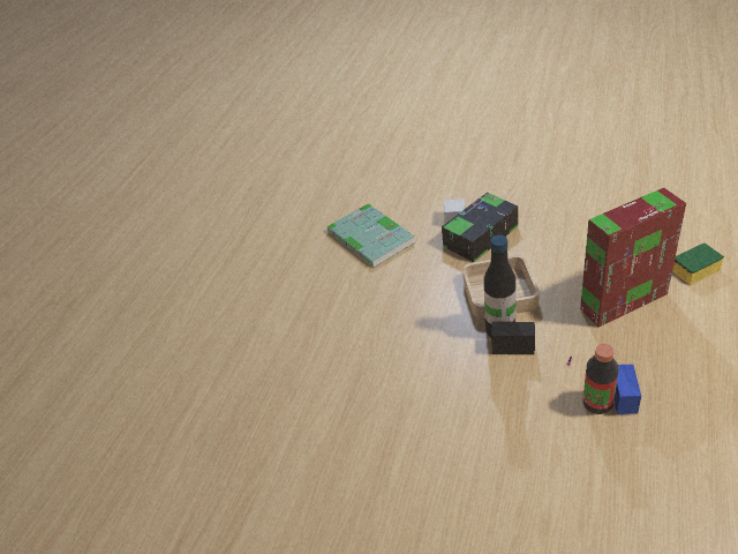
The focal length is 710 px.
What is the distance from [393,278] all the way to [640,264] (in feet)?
1.711

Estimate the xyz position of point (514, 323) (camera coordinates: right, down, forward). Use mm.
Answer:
(278, 89, 1334)

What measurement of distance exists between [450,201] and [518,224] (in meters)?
0.168

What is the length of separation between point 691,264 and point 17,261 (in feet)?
5.110

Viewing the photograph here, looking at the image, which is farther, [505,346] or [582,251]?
[582,251]

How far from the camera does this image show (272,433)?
1.295 meters

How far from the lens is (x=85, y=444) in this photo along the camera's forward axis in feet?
4.388

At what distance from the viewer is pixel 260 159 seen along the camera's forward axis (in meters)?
1.990

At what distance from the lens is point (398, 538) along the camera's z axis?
3.644 feet

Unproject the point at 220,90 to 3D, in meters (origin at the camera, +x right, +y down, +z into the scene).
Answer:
(-0.478, -0.604, 2.333)

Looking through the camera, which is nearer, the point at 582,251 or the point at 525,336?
the point at 525,336

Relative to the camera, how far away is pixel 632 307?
1380 millimetres

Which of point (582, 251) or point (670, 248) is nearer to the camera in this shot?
point (670, 248)

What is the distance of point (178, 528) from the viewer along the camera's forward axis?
1183mm

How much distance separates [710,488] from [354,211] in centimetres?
98.7

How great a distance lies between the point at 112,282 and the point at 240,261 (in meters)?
0.297

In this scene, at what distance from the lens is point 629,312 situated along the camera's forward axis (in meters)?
1.384

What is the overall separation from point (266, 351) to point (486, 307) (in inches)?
17.74

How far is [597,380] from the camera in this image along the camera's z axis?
1165mm

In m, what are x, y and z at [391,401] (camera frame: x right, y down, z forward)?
(0.042, 0.229, 1.310)

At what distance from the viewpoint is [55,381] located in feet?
4.816
